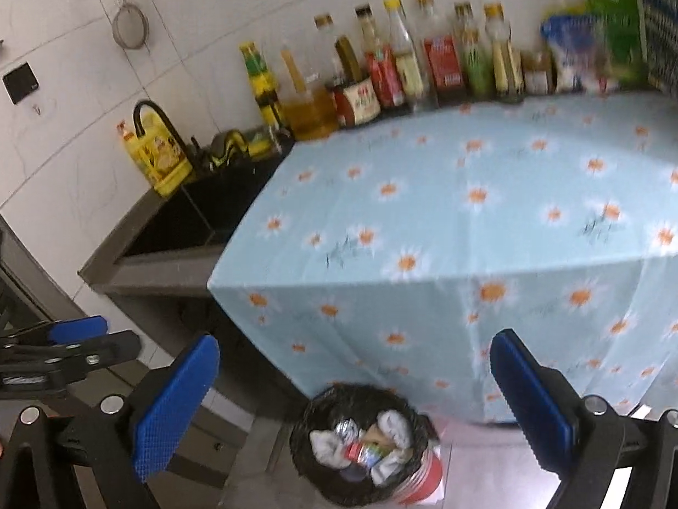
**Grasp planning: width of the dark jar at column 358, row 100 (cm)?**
About 9.0 centimetres.

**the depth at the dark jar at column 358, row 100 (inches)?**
About 25.6 inches.

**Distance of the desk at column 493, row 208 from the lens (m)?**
Somewhere near 0.378 metres.

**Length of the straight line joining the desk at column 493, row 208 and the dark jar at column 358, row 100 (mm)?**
My estimate is 400 millimetres.

